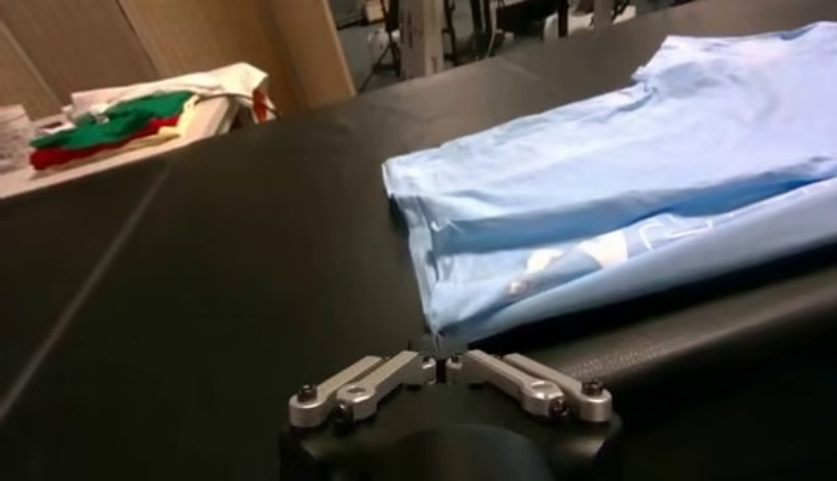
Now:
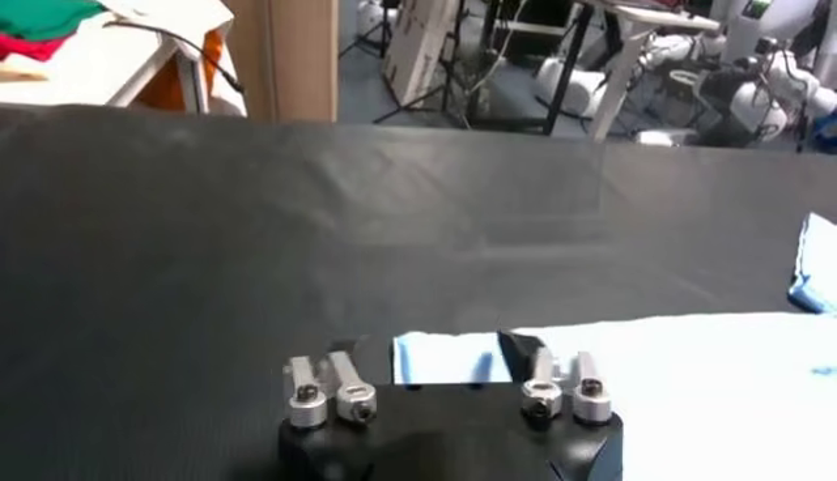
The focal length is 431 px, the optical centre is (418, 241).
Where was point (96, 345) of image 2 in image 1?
[248, 209]
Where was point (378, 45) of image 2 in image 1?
[392, 65]
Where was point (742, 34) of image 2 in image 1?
out of view
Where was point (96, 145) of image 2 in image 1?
[216, 152]
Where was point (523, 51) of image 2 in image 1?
[527, 20]
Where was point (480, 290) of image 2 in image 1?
[428, 142]
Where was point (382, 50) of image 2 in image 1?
[396, 69]
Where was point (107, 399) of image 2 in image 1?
[259, 220]
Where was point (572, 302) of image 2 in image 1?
[481, 132]
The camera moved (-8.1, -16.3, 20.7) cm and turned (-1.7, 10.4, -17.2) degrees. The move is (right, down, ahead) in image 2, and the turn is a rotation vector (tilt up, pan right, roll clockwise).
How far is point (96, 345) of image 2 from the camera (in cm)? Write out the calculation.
In image 1: (248, 209)
Lens distortion: small
Corrected for the turn = (248, 209) rotated by (1.7, -10.4, 17.2) degrees = (171, 127)
Shift in y = 127 − 345 = -218 px
Pixels from centre = 127 − 241 = -114 px
Depth = (focal length × move down − pixels from centre × move ahead) ÷ shift = (431 × (-16.3) − (-114) × 20.7) ÷ (-218) = (-7025.3 − (-2359.8)) ÷ (-218) = -4665.5 ÷ (-218) = 21.4 cm
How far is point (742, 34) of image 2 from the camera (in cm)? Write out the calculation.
In image 1: out of view, so can't triangulate
Estimated depth ≈ 155.5 cm
